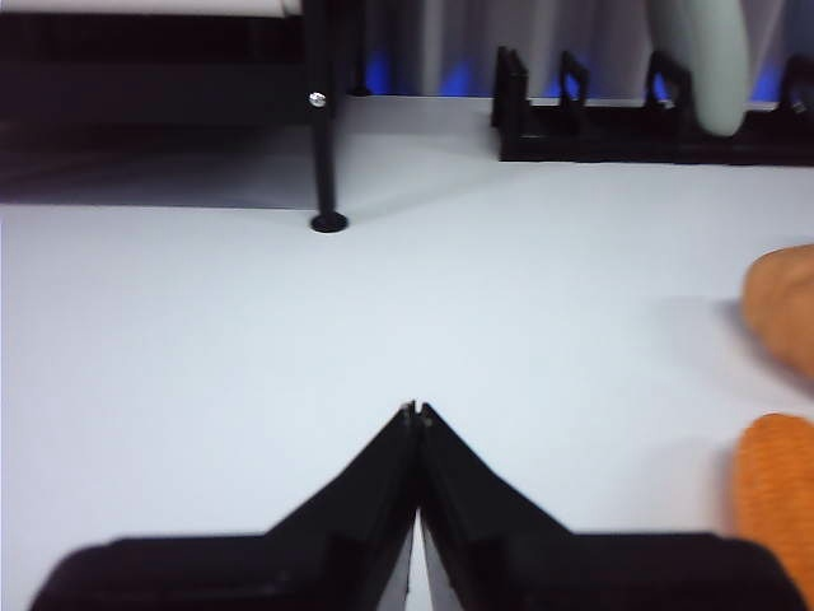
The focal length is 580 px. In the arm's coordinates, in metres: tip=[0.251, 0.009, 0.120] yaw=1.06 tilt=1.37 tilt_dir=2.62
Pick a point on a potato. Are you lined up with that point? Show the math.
Potato: at (782, 306)
Going straight down, the gripper lands: below the picture
Offset right in the picture ~ 0.184 m
Offset up in the picture ~ 0.143 m
Picture right, in the arm's axes = (cos(yaw), sin(yaw)) = (cos(1.06), sin(1.06)) = (0.489, 0.872)
Picture up, in the arm's axes = (-sin(yaw), cos(yaw)) = (-0.872, 0.489)
Move = offset right * picture right + offset up * picture up = 0.184 * (0.489, 0.872) + 0.143 * (-0.872, 0.489) = (-0.035, 0.230) m
Goal = tip + move = (0.251, 0.009) + (-0.035, 0.230) = (0.216, 0.239) m
Distance to move = sqrt((-0.035)**2 + 0.230**2) = 0.233 m
Lined up (within 0.02 m)? 0.233 >= 0.02, so no
